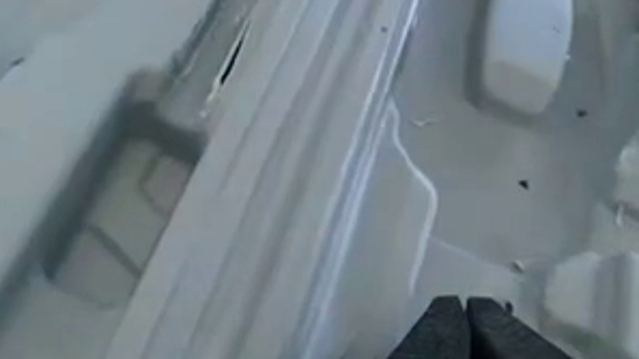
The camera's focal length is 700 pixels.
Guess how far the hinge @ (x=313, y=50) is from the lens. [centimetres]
12.4 cm
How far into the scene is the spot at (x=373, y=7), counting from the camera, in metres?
0.136 m
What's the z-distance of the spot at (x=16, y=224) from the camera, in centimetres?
10.7 cm
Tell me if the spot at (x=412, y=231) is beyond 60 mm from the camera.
Yes
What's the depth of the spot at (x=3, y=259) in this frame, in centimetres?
10.4 cm
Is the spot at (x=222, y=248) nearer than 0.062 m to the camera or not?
No
